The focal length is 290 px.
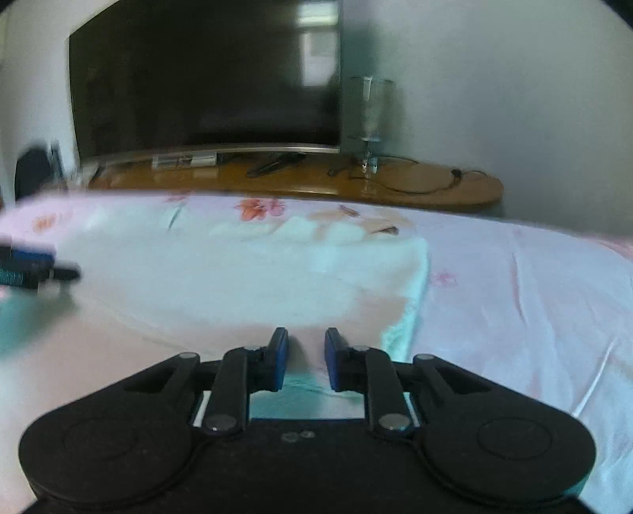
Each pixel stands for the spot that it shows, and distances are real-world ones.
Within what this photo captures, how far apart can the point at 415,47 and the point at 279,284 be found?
3.182 feet

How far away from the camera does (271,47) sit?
24.47 inches

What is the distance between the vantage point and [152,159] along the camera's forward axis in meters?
0.905

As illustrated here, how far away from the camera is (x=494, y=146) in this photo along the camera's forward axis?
806 millimetres

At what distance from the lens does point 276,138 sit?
2.538ft

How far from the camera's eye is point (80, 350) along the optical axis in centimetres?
15.6

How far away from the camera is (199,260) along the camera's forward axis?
25.0cm

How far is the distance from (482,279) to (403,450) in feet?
0.721

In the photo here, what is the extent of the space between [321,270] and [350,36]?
952mm

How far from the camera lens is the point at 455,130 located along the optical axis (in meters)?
0.829

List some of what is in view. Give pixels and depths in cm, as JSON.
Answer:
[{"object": "sheet", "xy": [514, 297], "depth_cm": 20.1}]

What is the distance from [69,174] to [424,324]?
1886 mm

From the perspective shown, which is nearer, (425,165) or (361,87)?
(361,87)

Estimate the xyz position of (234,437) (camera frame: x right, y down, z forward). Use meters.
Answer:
(-0.016, 0.034, 0.052)

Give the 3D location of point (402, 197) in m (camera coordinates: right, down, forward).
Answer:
(0.212, -0.172, 0.638)

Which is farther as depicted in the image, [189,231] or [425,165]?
[425,165]

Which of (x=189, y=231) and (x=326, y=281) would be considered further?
(x=189, y=231)

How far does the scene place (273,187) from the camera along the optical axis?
2.274ft
